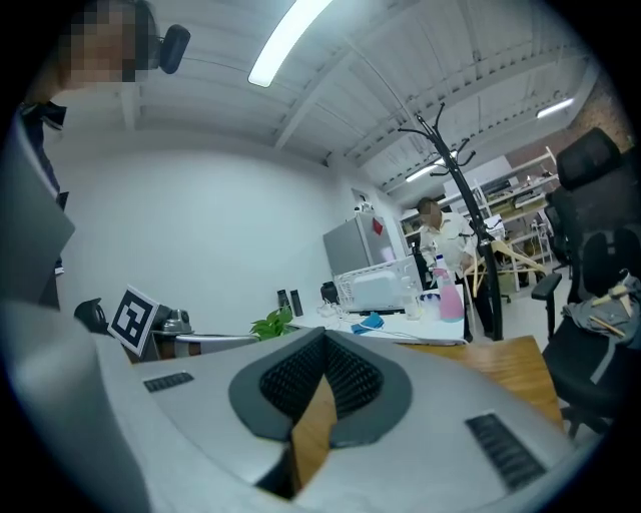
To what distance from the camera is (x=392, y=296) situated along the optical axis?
2.207 feet

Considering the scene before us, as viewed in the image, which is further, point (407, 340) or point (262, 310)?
point (262, 310)

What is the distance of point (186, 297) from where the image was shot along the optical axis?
2.595 feet

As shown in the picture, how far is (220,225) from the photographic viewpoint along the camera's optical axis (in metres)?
1.064

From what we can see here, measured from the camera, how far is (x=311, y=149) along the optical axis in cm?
200.7

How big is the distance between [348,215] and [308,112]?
1383 millimetres

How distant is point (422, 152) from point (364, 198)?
5.891ft

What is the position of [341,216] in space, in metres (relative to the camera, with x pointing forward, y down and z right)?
(2.004, -0.491, 0.252)

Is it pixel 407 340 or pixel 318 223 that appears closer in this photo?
pixel 407 340

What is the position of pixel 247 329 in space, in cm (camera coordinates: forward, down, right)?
(99.0, 56.3, -55.2)

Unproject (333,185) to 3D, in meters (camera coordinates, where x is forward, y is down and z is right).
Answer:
(2.110, -0.989, 0.156)

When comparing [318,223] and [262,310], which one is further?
[318,223]

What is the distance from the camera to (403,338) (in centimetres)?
41.6

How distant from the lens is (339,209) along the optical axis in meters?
2.023

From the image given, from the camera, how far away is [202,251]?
93.6 centimetres

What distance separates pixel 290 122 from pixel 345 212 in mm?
1278

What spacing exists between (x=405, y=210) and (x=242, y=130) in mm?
4241

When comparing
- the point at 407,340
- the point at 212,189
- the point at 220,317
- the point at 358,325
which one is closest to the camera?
the point at 407,340

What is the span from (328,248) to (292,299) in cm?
68.4

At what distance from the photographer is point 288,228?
145.7 centimetres

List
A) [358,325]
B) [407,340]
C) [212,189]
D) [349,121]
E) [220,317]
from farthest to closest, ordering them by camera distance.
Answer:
[349,121] → [212,189] → [220,317] → [358,325] → [407,340]

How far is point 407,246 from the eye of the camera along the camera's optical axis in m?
3.071

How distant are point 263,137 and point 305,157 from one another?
63.5 cm
